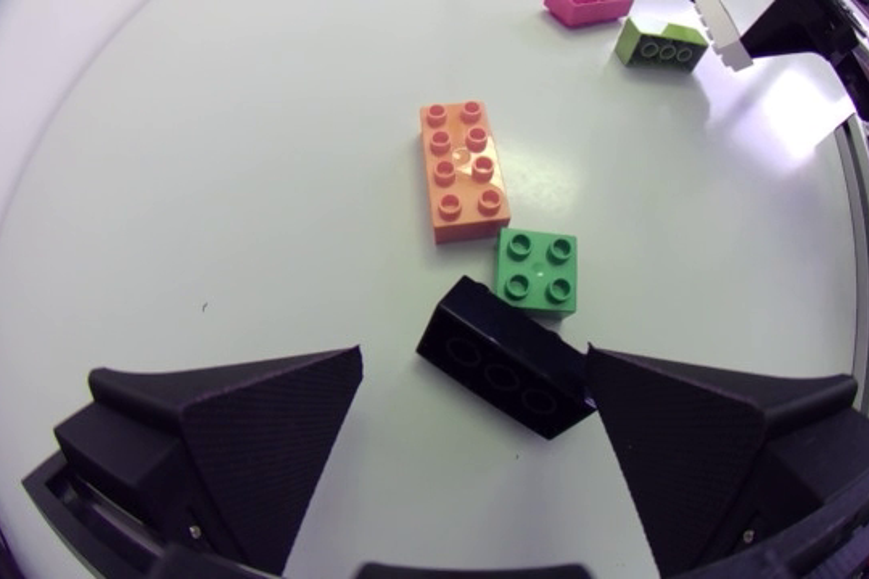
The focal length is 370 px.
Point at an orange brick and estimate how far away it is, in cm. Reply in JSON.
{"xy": [464, 169], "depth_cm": 15.2}
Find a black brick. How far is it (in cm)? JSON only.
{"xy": [504, 378], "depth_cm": 12.0}
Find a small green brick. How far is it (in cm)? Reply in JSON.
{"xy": [538, 267], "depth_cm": 13.8}
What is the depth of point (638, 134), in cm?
18.5
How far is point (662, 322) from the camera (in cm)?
15.3
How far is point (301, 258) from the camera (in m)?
0.155
